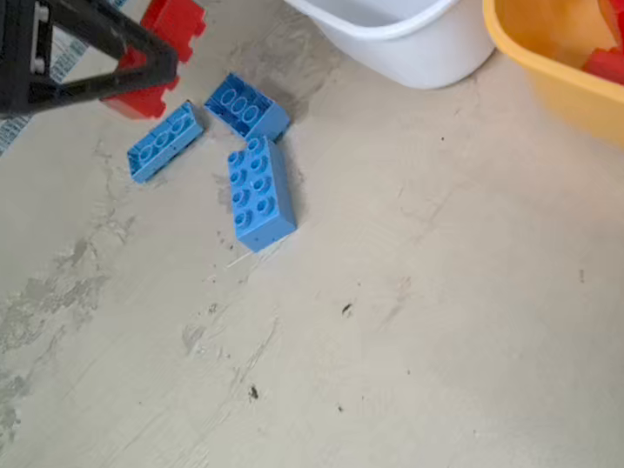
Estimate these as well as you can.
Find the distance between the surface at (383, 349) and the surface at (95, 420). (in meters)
0.194
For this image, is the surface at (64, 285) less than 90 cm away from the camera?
Yes.
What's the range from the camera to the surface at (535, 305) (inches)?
10.2
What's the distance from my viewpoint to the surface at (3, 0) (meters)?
0.235
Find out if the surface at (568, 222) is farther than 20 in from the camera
No.
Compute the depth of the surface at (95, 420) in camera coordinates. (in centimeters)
38.0
